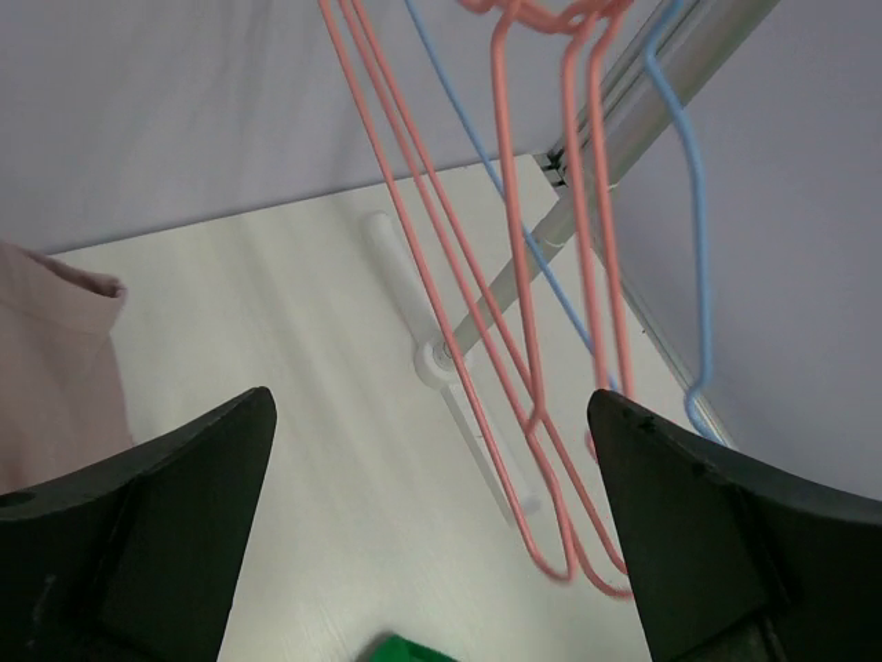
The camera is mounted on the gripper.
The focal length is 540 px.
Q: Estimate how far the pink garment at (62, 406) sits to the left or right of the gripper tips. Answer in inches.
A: Something like 8.6 inches to the left.
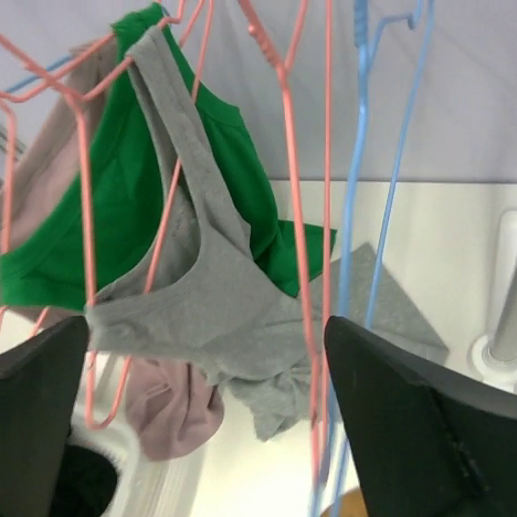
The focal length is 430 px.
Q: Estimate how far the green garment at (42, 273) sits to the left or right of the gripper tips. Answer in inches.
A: Something like 5.4 inches to the left.
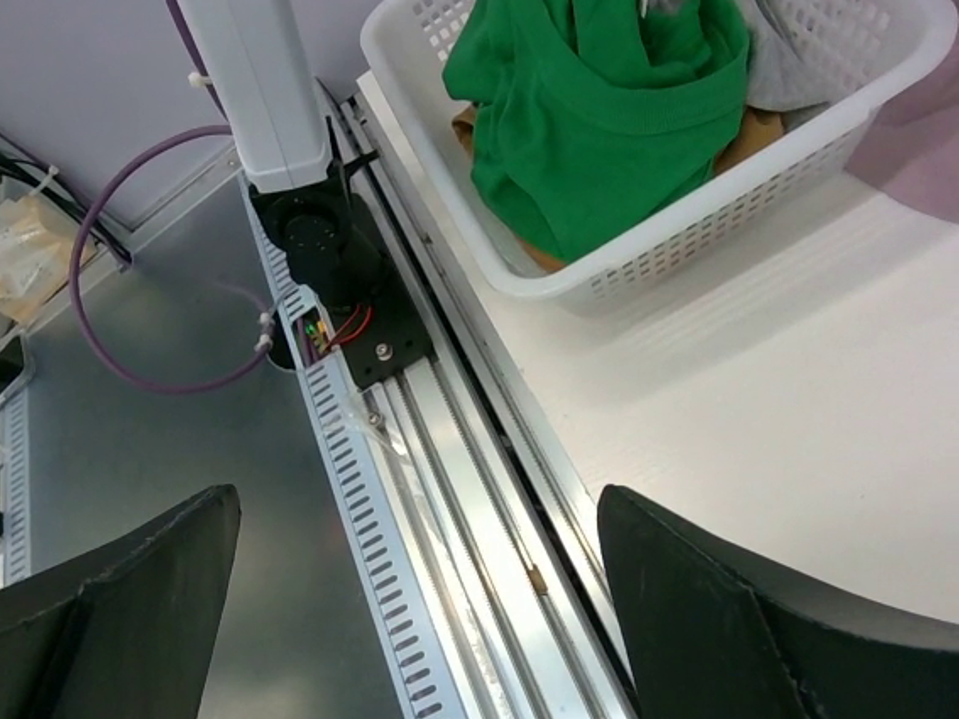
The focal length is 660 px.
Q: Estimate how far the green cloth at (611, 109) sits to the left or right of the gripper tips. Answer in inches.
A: Something like 4.2 inches to the right.
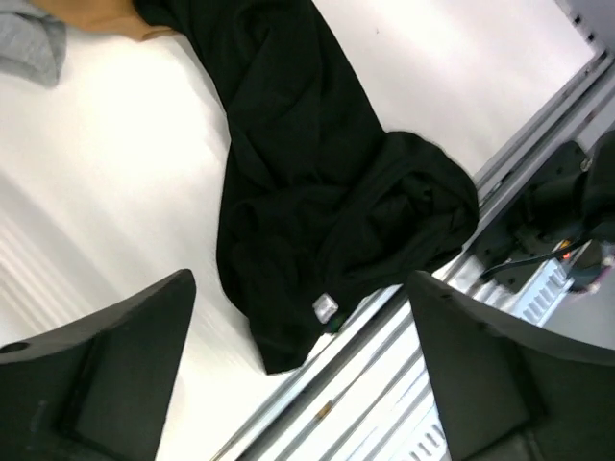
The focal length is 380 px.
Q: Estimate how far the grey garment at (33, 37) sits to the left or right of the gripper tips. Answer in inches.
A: Something like 8.4 inches to the left.
